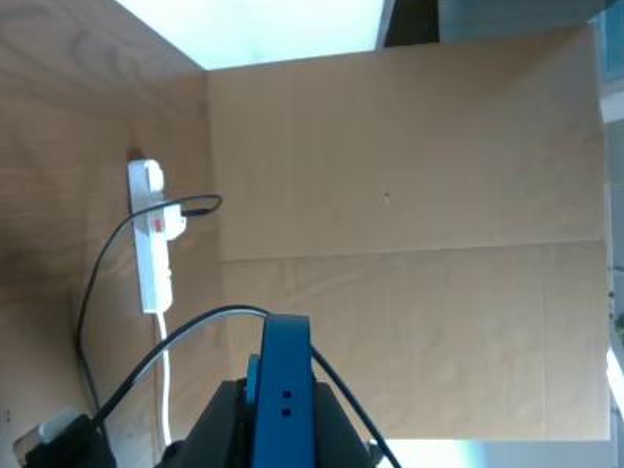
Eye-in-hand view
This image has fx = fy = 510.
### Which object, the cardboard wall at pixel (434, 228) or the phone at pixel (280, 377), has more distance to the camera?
cardboard wall

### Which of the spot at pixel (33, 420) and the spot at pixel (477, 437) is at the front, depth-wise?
spot at pixel (33, 420)

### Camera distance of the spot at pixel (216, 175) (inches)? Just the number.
42.9

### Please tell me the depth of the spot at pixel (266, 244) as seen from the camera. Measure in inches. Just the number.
42.9

